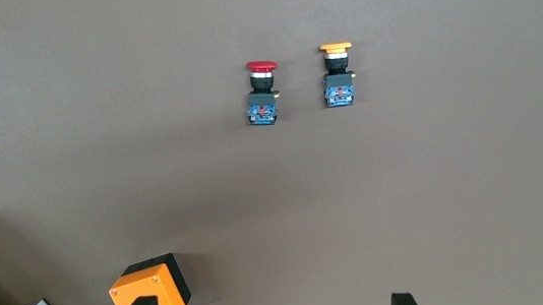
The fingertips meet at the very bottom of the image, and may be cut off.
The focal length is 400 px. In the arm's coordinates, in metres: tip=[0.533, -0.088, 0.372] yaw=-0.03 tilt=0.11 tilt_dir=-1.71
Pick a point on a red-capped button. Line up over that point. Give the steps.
Red-capped button: pixel (261, 65)
Going straight down, the gripper lands at: (293, 139)
Gap right in the image ≈ -0.037 m
Gap up in the image ≈ 0.097 m
Image right, in the arm's axes = (cos(yaw), sin(yaw)) = (cos(-0.03), sin(-0.03)) = (1.000, -0.030)
Image up, in the arm's axes = (-sin(yaw), cos(yaw)) = (0.030, 1.000)
Move = gap right · image right + gap up · image up = -0.037 · (1.000, -0.030) + 0.097 · (0.030, 1.000) = (-0.034, 0.098) m
Target = tip + move = (0.533, -0.088) + (-0.034, 0.098) = (0.499, 0.010) m
Length of the move = √((-0.034)² + 0.098²) = 0.104 m
Lined up before the move (within 0.02 m)? 0.104 ≥ 0.02, so no
